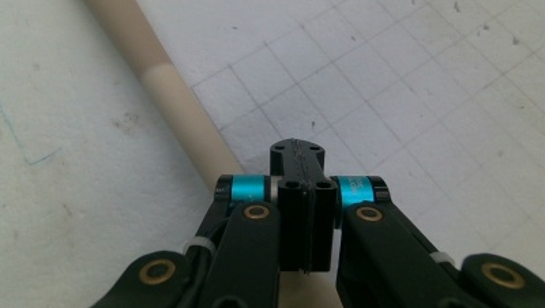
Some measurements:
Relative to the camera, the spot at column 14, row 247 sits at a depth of 10.6 cm.
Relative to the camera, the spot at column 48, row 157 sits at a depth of 11.7 cm.
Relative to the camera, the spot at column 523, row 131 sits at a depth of 12.4 cm.
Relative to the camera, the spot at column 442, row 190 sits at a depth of 11.6 cm.
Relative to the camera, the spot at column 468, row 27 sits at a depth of 14.0 cm.
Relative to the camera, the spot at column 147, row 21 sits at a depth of 13.8 cm.
